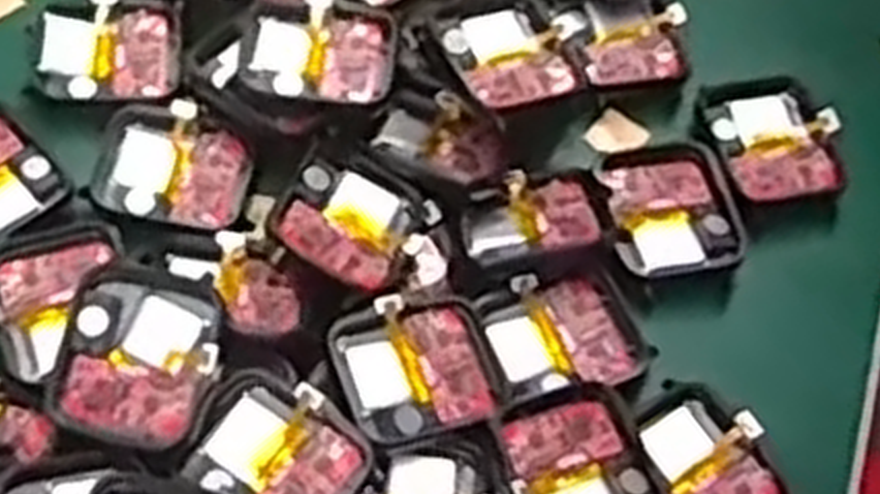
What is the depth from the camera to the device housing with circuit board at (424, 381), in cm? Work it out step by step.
Edges: (387, 295), (435, 437)
Real size across the line of sight ≈ 3.8 cm
Size in pixels = √((435 − 387)² + (437 − 295)²) = 150 px
Focal length ≈ 1360 px
Distance = focal length × real size ÷ size in pixels = 1360 × 3.8 ÷ 150 = 34.5 cm
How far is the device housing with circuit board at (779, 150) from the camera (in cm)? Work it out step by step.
Edges: (698, 125), (842, 125)
Real size across the line of sight ≈ 4.3 cm
Size in pixels = 842 − 698 = 144 px
Distance = focal length × real size ÷ size in pixels = 1360 × 4.3 ÷ 144 = 40.6 cm
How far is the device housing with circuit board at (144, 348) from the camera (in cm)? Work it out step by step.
Edges: (165, 273), (108, 447)
Real size across the line of sight ≈ 4.4 cm
Size in pixels = √((165 − 108)² + (447 − 273)²) = 183 px
Distance = focal length × real size ÷ size in pixels = 1360 × 4.4 ÷ 183 = 32.7 cm
